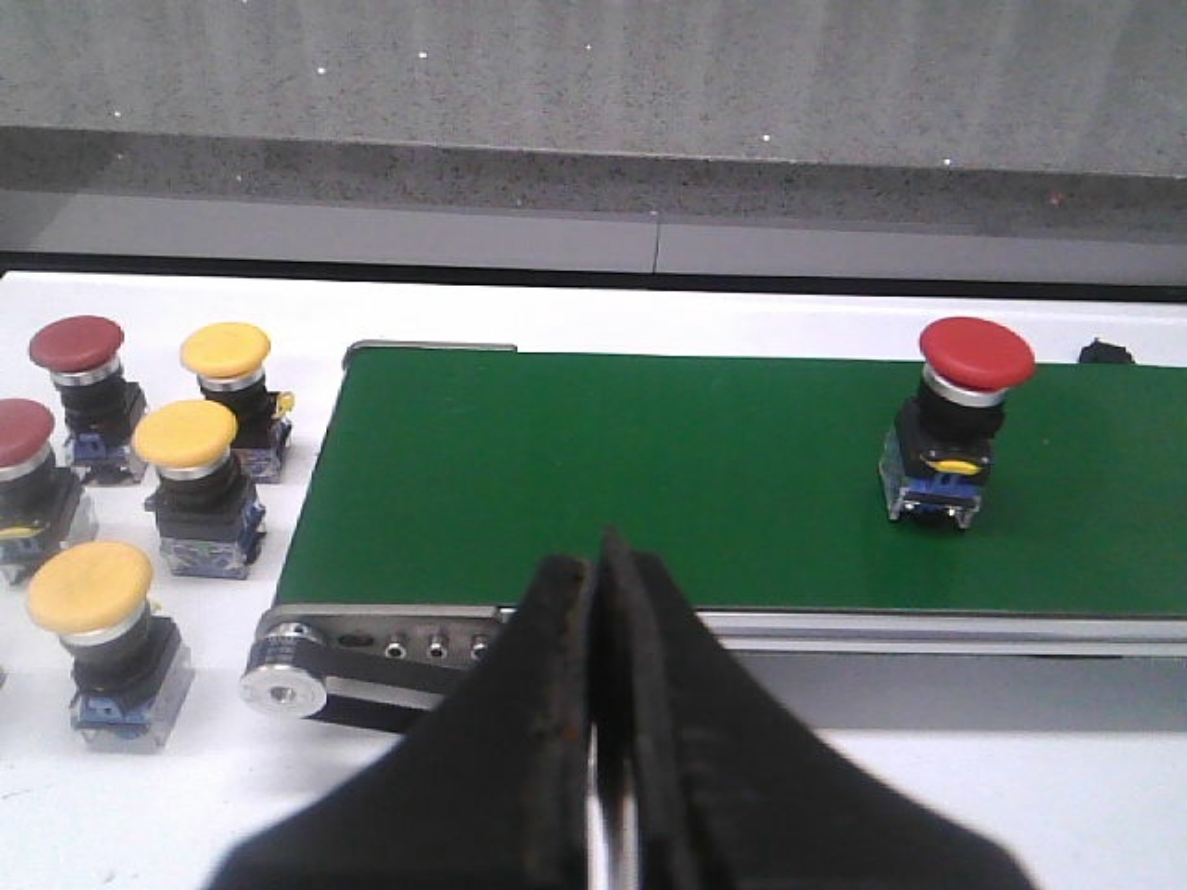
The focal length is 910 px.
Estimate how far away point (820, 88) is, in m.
0.65
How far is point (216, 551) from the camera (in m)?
0.39
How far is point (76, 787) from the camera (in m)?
0.33
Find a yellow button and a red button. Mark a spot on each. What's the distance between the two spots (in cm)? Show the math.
Yellow button: at (93, 584), depth ≈ 30.9 cm
Red button: at (974, 353), depth ≈ 33.2 cm
Difference in the image plane ≈ 31.4 cm
Depth difference = 33.2 - 30.9 = 2.3 cm
Straight-line distance = sqrt(difference in the image plane^2 + depth difference^2) = sqrt(31.4^2 + 2.3^2) = 31.5 cm
